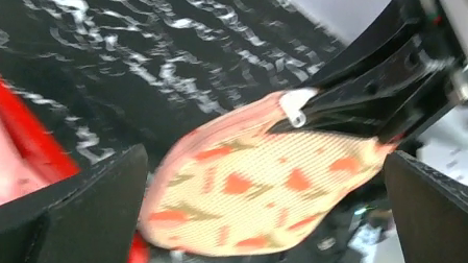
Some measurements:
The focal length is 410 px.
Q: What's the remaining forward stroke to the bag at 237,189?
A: Roughly 7.1 centimetres.
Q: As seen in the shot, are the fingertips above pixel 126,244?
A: Yes.
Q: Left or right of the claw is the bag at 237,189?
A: Left.
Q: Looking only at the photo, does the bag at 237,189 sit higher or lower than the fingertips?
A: Lower.
